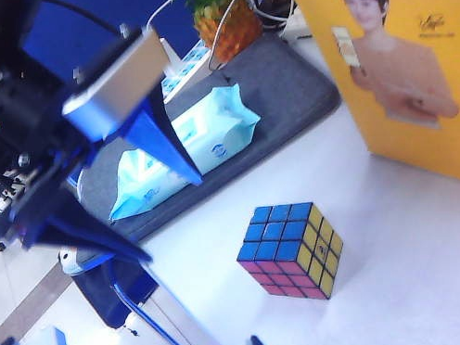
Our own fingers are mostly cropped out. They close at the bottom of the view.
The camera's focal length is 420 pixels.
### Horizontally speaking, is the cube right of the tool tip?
Yep

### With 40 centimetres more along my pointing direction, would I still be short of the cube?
Nope

